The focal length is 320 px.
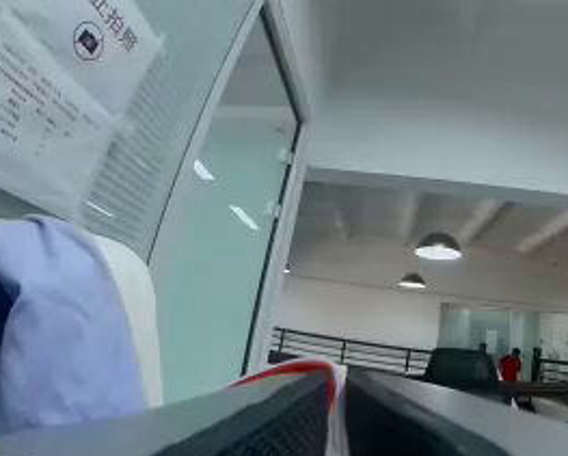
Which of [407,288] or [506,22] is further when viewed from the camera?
[407,288]

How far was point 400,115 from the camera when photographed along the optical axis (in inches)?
79.13

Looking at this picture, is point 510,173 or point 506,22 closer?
point 510,173

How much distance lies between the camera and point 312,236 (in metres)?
7.835

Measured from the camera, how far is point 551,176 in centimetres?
158.7

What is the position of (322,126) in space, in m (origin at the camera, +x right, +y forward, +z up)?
(0.252, 2.132, 0.691)

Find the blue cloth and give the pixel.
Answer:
(59, 316)

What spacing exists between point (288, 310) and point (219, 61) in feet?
23.205

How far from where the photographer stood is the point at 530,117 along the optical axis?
1.749 metres

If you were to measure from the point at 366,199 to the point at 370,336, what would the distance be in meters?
3.149

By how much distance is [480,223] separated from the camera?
559.1cm

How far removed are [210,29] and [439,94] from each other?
1.750 metres

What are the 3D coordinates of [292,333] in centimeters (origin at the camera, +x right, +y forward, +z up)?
(16.1, 735.8, -243.9)

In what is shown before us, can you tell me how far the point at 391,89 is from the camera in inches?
82.64

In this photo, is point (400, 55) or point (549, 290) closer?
point (400, 55)

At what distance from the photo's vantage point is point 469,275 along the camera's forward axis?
21.359 feet

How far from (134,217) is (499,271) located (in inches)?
301.41

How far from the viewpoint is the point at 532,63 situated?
6.142ft
